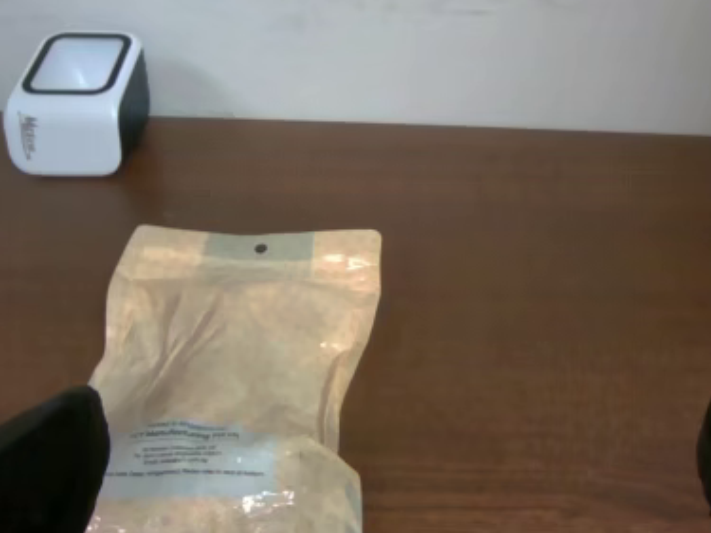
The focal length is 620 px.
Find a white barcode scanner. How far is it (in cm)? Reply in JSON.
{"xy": [78, 99], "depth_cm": 49.1}
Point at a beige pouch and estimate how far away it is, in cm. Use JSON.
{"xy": [239, 310], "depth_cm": 33.1}
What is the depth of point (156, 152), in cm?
55.6
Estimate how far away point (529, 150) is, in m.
0.59
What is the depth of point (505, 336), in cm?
35.8
